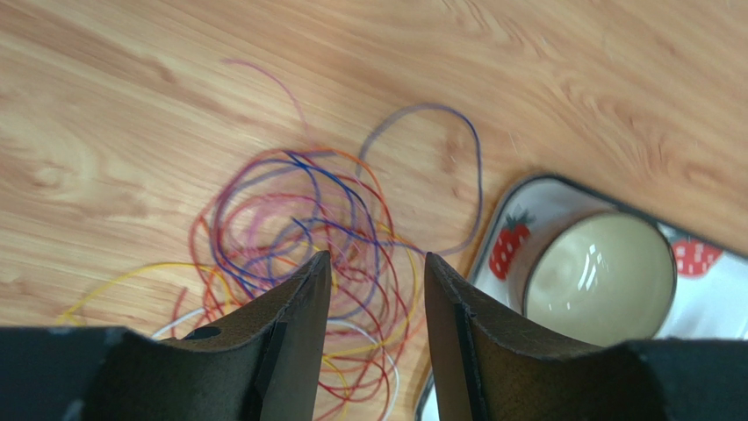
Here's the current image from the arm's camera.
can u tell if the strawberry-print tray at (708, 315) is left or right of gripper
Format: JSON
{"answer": "right"}
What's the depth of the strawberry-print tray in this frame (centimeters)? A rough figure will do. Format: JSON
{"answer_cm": 39}
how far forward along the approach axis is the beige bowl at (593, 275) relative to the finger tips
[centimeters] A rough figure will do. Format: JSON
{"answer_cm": 9}
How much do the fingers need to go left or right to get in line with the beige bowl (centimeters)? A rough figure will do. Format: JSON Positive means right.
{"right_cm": 18}
